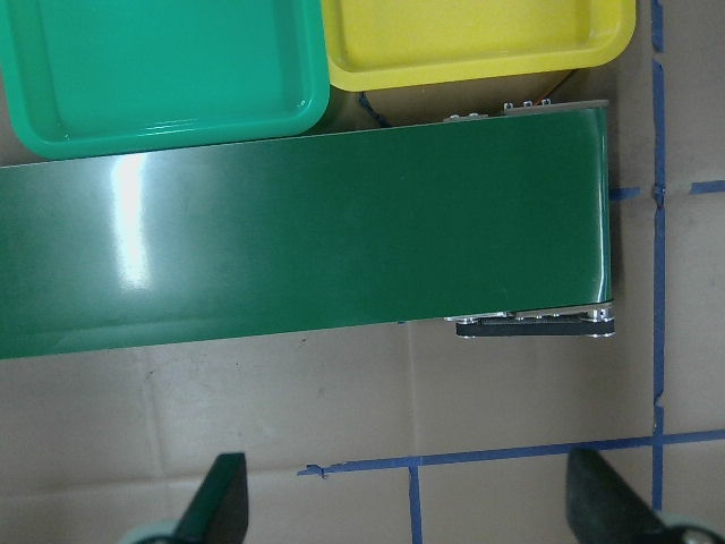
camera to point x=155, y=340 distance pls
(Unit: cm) 41
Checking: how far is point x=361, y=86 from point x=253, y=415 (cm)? 32
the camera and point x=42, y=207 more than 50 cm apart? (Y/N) N
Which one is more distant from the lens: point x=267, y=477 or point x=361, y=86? point x=267, y=477
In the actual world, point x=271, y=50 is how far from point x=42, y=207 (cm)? 22
